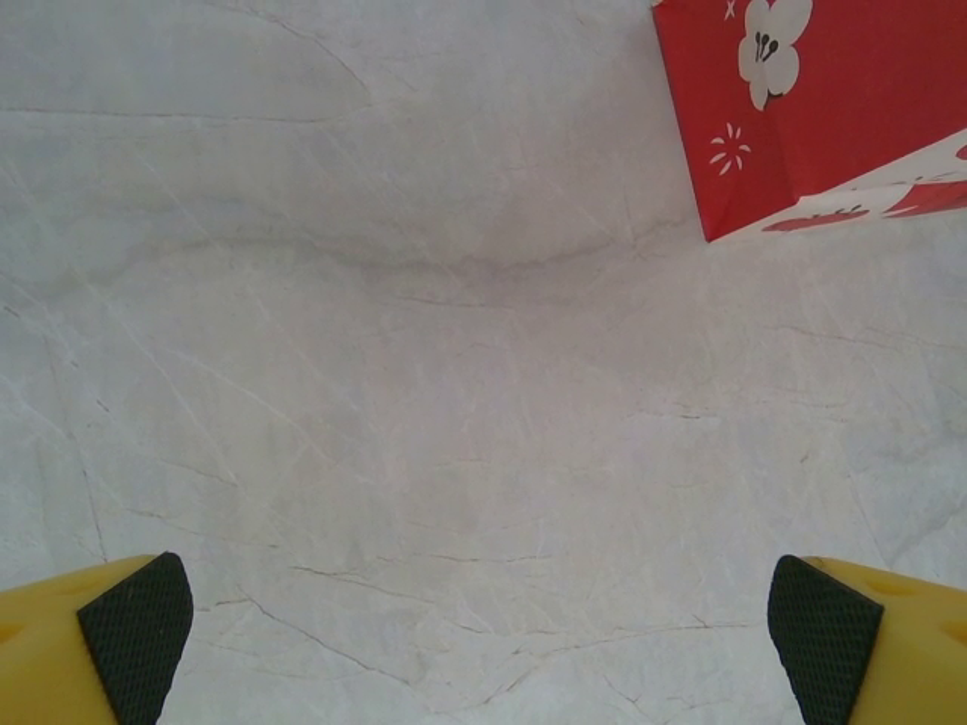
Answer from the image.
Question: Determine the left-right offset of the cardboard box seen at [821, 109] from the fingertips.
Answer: 10.9 cm to the right.

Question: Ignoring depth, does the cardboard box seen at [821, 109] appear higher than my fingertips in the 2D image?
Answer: Yes.

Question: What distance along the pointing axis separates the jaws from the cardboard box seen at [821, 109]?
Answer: 13.3 cm.

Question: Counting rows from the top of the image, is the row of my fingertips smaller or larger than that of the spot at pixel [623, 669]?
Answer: Smaller.

